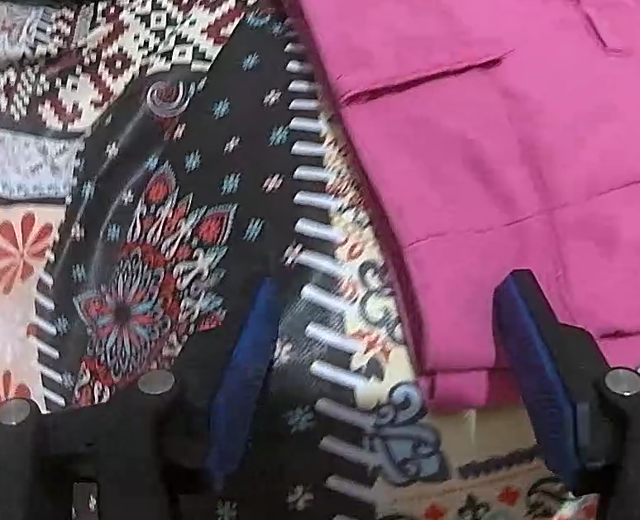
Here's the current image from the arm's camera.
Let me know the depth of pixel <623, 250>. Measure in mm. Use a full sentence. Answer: The estimated depth of pixel <623, 250> from the camera is 114 millimeters.
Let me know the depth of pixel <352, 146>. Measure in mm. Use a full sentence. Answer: The estimated depth of pixel <352, 146> from the camera is 133 millimeters.
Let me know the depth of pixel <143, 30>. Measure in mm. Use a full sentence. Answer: The estimated depth of pixel <143, 30> from the camera is 260 millimeters.
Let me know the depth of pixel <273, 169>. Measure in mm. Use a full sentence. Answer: The estimated depth of pixel <273, 169> from the camera is 157 millimeters.
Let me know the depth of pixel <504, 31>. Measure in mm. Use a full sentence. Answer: The estimated depth of pixel <504, 31> from the camera is 139 millimeters.
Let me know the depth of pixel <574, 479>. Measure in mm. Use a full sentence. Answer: The estimated depth of pixel <574, 479> from the camera is 69 millimeters.
